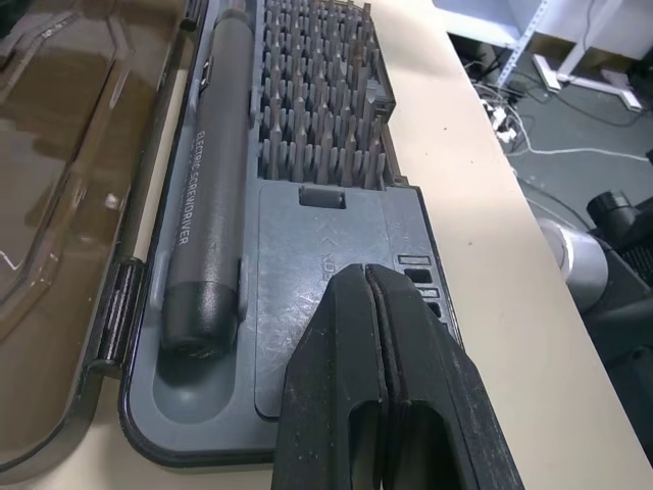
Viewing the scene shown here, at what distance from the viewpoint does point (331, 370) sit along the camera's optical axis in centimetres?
6.2

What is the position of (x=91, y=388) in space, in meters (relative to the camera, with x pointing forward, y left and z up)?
(0.086, 0.051, -0.031)

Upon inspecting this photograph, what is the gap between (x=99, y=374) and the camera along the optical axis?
8.7 centimetres

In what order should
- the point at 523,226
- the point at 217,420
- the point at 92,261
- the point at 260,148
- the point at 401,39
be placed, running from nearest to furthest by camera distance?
1. the point at 217,420
2. the point at 92,261
3. the point at 260,148
4. the point at 523,226
5. the point at 401,39

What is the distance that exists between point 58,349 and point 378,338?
2.92 inches

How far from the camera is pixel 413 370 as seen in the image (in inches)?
2.38

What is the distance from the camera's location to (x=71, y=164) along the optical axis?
119mm

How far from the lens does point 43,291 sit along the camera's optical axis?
96 mm

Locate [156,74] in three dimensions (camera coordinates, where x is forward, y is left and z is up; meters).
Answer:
(0.153, 0.065, 0.067)

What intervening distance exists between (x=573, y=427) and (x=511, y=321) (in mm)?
34

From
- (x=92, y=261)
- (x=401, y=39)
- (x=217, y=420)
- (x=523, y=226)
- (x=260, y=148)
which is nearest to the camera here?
(x=217, y=420)

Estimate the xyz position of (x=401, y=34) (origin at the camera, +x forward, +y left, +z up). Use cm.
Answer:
(23.2, -4.4, 12.5)

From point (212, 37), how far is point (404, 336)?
0.468 ft

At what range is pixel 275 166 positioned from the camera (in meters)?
0.13

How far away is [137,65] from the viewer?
15.3 cm

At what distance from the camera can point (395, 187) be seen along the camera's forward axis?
0.13m

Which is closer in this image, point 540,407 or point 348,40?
point 540,407

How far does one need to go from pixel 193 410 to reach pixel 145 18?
0.558ft

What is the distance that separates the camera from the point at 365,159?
0.14m

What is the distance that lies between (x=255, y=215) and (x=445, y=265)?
67 mm

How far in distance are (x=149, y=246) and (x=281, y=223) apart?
35 millimetres

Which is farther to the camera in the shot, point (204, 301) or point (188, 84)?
point (188, 84)

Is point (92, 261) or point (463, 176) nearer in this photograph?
point (92, 261)
